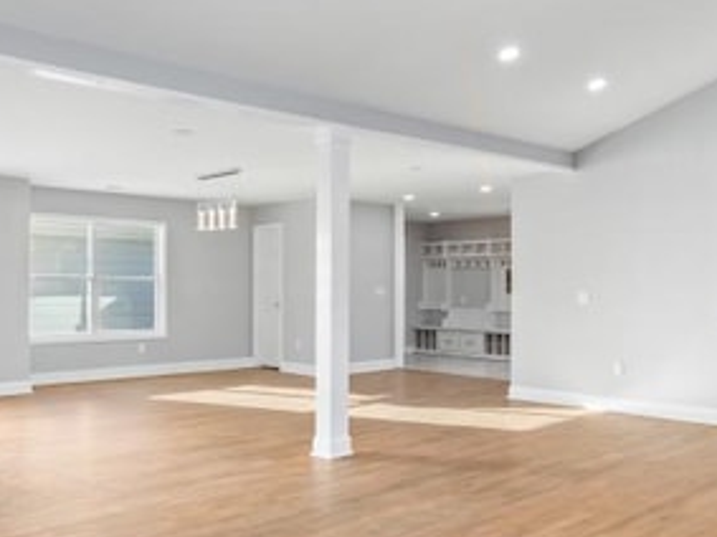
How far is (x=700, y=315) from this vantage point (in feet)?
22.0

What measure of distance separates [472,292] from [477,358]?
46.3 inches

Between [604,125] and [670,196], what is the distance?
0.92m

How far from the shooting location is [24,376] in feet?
30.4

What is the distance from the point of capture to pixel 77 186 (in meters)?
9.78

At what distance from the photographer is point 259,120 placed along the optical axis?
5532mm

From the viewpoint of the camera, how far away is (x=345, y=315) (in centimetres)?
566

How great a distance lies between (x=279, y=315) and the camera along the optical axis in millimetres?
11330

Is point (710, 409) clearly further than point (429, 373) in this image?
No

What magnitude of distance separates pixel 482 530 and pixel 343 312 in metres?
2.22

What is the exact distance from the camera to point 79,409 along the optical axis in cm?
794

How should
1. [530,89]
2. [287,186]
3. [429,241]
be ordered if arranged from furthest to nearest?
[429,241] → [287,186] → [530,89]

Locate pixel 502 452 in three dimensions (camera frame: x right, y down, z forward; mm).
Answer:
(1082, 1365, 5548)

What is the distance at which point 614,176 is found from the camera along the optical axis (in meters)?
7.43

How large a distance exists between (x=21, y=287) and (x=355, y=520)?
6.63 metres

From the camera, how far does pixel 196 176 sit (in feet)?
29.1

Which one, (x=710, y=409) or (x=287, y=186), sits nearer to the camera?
(x=710, y=409)

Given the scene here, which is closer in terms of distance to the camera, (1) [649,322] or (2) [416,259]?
(1) [649,322]

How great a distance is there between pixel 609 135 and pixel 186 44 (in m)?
4.52

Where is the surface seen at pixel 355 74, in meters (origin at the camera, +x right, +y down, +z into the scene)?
(0.00, -1.30, 5.31)

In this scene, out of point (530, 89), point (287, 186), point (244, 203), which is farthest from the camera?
point (244, 203)

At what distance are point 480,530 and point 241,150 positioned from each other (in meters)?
4.62

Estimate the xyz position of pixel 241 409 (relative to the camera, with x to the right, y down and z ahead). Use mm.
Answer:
(-1145, 1429, 7790)
